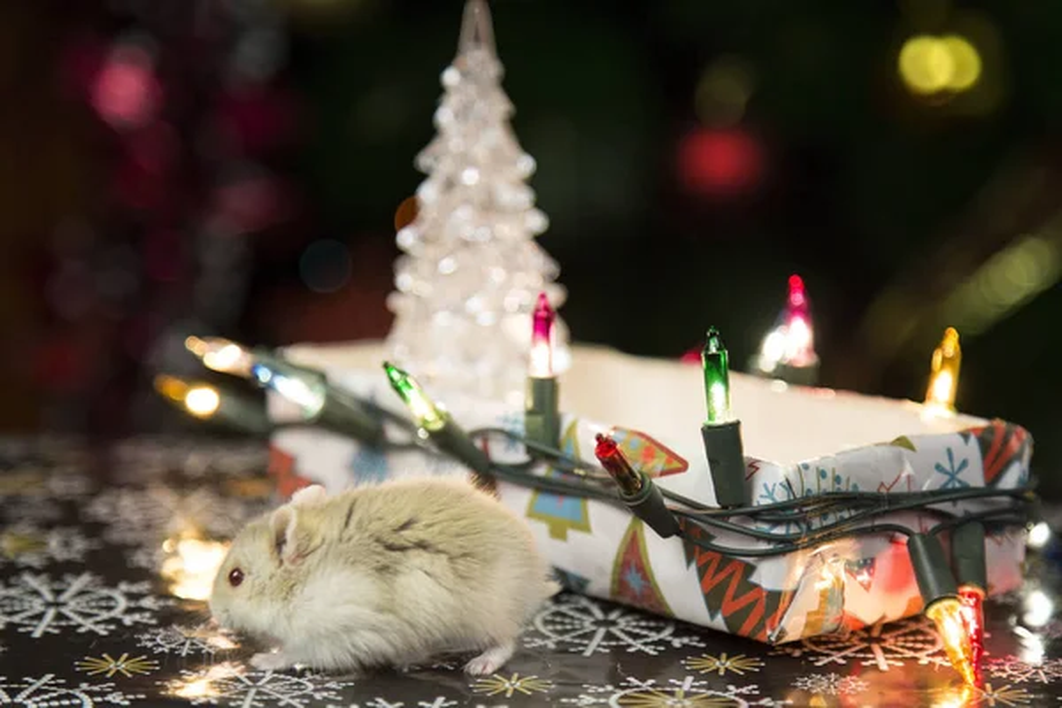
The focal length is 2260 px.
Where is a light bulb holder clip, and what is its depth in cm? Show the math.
Pixel: (726, 462)
Edge pixels: (719, 423), (733, 507)
Span in the image = sqrt((733 - 719)^2 + (507 - 423)^2) = 85 px
Real span: about 2.0 cm
Depth = focal length * real span / span in the image = 2260 * 2.0 / 85 = 53.2 cm
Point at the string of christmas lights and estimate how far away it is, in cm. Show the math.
Pixel: (641, 487)
Edge pixels: (188, 346), (1023, 523)
Span in the image = sqrt((1023 - 188)^2 + (523 - 346)^2) = 854 px
Real span: about 21.1 cm
Depth = focal length * real span / span in the image = 2260 * 21.1 / 854 = 55.8 cm
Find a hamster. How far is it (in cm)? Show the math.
Pixel: (384, 577)
Edge pixels: (215, 588), (547, 570)
Span in the image = sqrt((547 - 215)^2 + (588 - 570)^2) = 332 px
Real span: about 8.1 cm
Depth = focal length * real span / span in the image = 2260 * 8.1 / 332 = 55.1 cm
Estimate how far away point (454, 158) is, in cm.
70.7
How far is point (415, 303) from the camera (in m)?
0.702
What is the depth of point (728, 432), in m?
0.541
